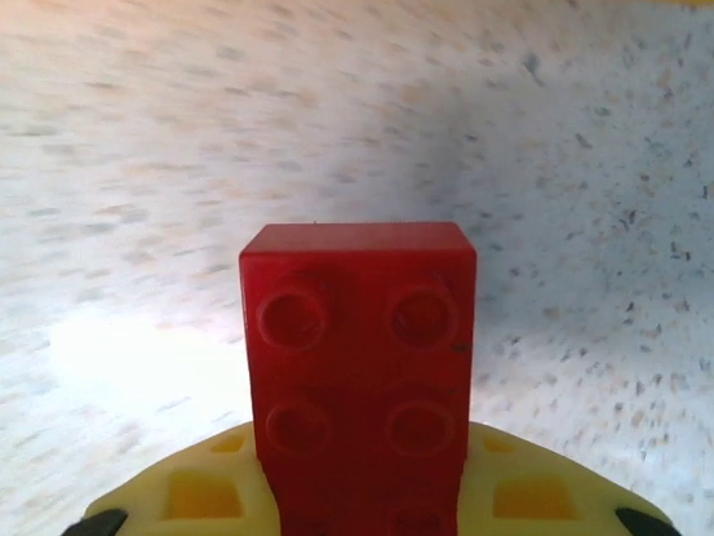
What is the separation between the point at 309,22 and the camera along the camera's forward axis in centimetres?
11.3

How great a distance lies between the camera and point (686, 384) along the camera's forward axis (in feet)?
0.409

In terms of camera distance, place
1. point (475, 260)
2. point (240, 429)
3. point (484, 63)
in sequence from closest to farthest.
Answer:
point (475, 260), point (240, 429), point (484, 63)

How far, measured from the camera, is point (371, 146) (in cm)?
11.8

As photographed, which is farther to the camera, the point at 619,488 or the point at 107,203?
the point at 107,203

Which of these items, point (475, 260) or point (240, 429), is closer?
point (475, 260)

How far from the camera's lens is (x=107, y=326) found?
0.437ft

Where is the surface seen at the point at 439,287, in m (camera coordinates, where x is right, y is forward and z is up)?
(0.011, 0.065, -0.002)

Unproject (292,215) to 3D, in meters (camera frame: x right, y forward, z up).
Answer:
(-0.016, 0.123, 0.013)

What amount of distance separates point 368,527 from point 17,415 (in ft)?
0.385

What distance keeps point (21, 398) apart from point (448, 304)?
5.24 inches

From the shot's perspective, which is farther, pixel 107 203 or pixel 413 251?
pixel 107 203

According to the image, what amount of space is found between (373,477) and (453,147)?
0.075 metres

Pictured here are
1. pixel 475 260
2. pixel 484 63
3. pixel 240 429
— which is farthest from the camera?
pixel 484 63

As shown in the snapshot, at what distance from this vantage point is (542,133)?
4.49 inches

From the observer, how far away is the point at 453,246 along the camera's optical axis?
6.7 cm

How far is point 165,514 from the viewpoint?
0.206 ft

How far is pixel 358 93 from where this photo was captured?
0.115 meters

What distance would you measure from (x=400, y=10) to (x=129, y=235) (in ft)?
0.277

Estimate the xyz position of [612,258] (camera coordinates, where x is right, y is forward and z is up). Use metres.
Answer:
(0.061, 0.119, 0.002)

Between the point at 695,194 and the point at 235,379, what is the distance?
121 mm

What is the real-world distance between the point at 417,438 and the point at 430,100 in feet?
0.249

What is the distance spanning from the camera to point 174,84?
0.387ft
